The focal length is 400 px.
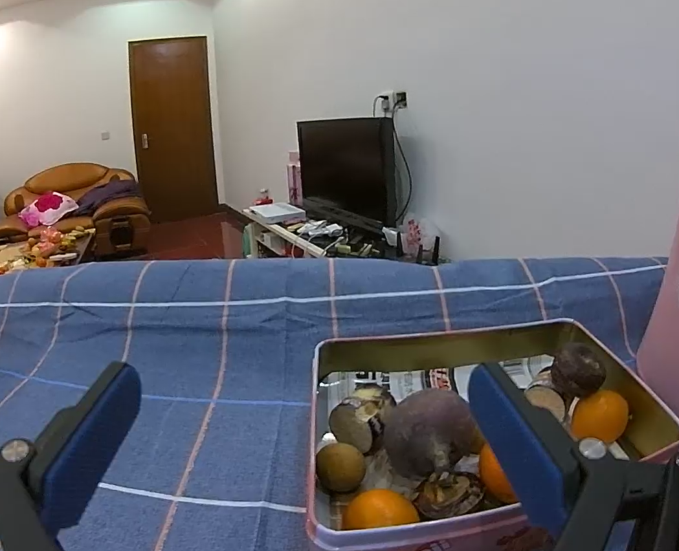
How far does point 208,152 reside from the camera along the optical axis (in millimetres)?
4162

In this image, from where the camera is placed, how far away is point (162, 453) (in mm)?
214

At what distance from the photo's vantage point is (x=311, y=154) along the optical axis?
200.4 cm

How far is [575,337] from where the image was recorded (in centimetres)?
26.2

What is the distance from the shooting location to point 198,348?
0.30 m

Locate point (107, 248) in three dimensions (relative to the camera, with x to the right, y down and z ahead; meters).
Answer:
(-1.896, -0.208, 2.860)

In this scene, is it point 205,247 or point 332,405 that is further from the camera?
point 205,247

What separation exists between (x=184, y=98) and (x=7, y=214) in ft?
7.46

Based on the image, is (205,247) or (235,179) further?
(235,179)

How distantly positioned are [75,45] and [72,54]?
0.10m

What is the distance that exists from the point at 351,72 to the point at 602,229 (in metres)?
1.42

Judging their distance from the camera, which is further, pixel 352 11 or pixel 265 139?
pixel 265 139

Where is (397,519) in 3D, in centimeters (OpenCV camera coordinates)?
(2.7, 10.5, 14.7)

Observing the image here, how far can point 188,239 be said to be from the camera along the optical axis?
3.54 metres

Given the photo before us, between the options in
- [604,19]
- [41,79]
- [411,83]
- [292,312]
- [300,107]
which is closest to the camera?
[292,312]

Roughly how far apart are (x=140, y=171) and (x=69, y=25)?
1.92 meters

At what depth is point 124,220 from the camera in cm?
289.3

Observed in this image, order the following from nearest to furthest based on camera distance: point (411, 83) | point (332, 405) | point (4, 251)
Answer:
point (332, 405) < point (411, 83) < point (4, 251)

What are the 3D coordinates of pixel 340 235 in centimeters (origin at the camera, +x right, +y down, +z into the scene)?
(0.3, -17.2, 171.5)

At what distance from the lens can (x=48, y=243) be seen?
5.404ft

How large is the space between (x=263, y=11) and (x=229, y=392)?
10.232ft

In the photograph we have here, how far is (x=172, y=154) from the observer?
3934 millimetres

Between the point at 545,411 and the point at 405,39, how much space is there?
1.71 m
